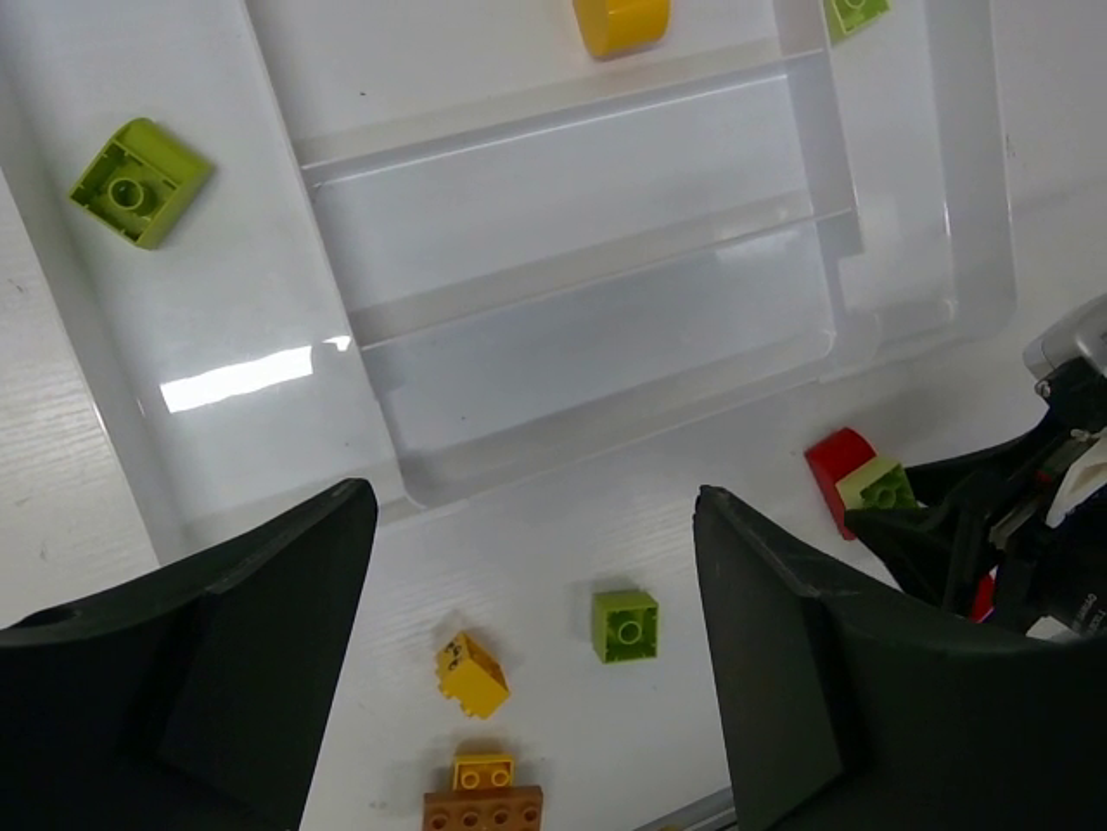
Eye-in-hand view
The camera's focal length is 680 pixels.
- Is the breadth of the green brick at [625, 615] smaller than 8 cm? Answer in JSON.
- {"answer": true}
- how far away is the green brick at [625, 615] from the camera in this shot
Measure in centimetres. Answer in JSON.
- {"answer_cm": 37}
